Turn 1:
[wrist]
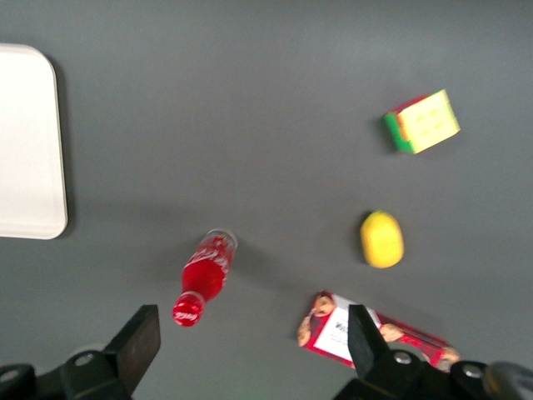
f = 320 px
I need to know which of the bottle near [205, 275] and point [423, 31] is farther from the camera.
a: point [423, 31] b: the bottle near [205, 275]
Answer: a
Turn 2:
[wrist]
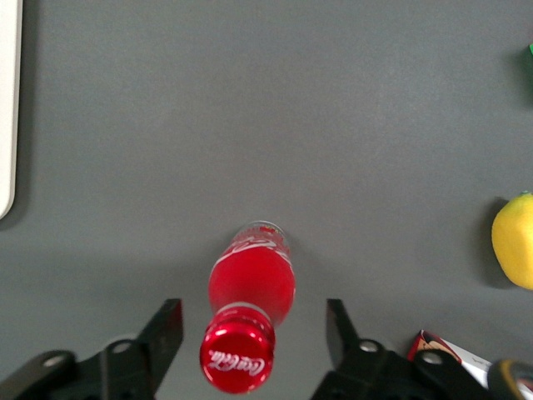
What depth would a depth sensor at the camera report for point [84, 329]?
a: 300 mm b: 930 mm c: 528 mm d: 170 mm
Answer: a
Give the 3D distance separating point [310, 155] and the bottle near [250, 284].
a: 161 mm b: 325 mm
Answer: a
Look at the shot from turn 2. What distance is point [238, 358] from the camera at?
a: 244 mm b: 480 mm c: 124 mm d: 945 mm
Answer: c
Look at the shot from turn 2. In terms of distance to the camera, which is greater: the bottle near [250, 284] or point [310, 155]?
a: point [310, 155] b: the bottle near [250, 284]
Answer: a
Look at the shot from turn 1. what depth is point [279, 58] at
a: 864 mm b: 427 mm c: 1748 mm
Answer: b
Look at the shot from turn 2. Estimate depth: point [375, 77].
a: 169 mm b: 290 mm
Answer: b
